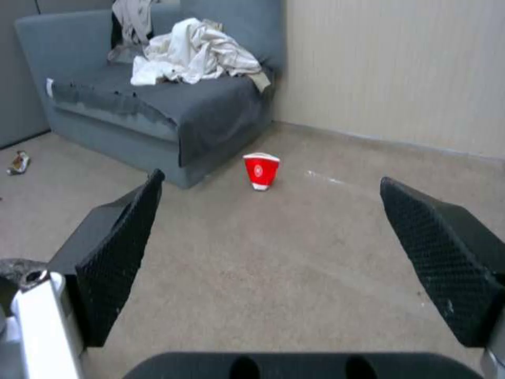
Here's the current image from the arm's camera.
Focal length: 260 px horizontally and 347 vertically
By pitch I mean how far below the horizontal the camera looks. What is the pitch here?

29°

